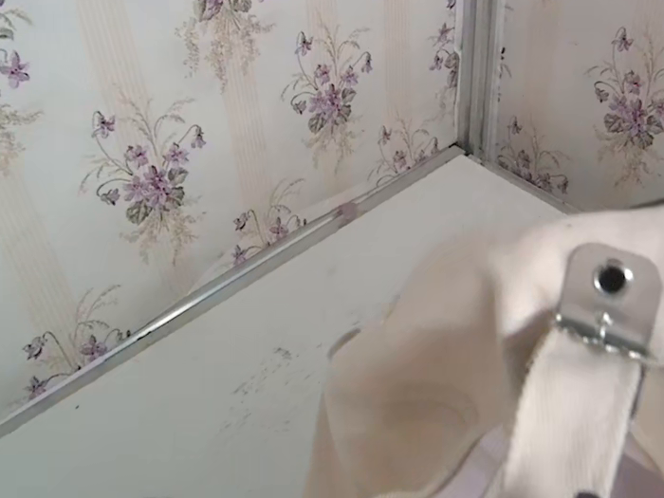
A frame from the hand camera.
the metal buckle camera distance (mm): 119
the metal buckle - width (mm): 18
range to the cloth strap (mm): 107
